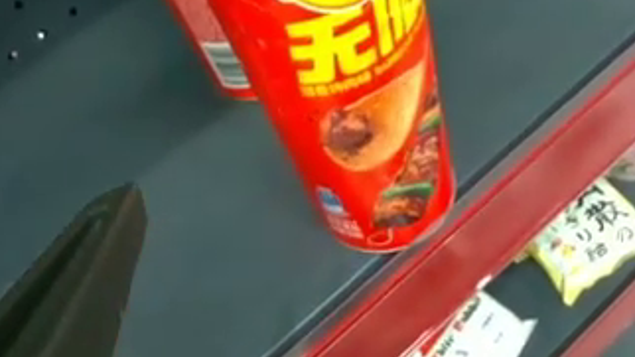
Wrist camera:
Compared with the spot at [353, 158], the spot at [486, 190] is farther from the lens by 65 millimetres.
The direct distance between the spot at [353, 107] and the spot at [162, 288] works out to 156 millimetres.
Given the spot at [162, 288] and the spot at [304, 24], the farther one from the lens is the spot at [162, 288].
Measured point to point, the spot at [304, 24] and the spot at [353, 158] are 59 millimetres apart.
Going straight from the spot at [273, 200] to the spot at [486, 190] covers 105 millimetres.
The spot at [582, 68] appears at a camera distance of 321 millimetres.
From where the picture was taken, the spot at [273, 200] is about 328 millimetres away.
By my estimate, the spot at [353, 107] is 212 millimetres from the camera.
